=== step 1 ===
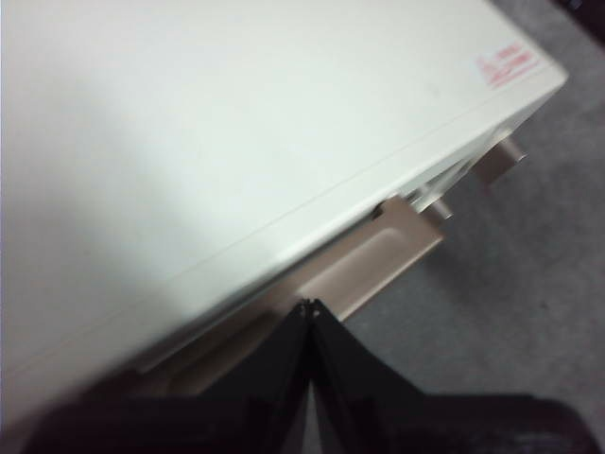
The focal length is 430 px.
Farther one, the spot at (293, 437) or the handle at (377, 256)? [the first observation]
The handle at (377, 256)

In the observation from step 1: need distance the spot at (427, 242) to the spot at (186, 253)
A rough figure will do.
9 centimetres

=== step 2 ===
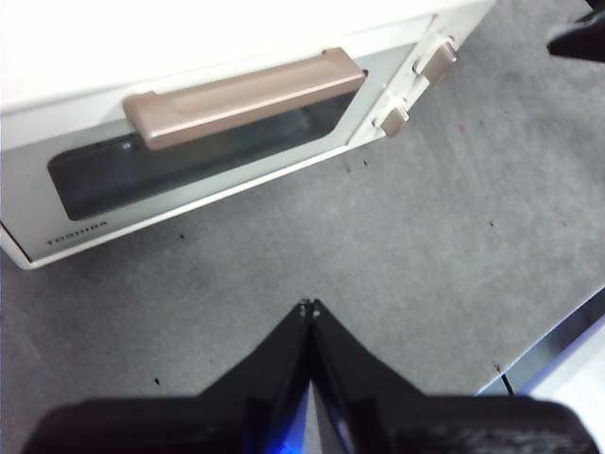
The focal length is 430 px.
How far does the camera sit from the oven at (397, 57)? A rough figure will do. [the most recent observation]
32 centimetres

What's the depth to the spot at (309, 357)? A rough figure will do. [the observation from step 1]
11 centimetres

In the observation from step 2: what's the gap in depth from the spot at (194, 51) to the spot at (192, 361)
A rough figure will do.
13 centimetres

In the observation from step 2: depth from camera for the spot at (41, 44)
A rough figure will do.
19 centimetres

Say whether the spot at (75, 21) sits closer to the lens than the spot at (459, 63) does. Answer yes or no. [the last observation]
Yes

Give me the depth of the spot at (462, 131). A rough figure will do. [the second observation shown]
56 centimetres

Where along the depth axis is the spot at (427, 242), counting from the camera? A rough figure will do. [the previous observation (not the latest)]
17 centimetres

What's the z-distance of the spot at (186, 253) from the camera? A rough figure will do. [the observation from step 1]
13 centimetres

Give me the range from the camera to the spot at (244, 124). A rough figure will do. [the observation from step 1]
16 centimetres

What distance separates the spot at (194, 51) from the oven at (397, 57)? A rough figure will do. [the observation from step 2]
17 centimetres

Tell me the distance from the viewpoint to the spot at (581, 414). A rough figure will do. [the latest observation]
44 centimetres

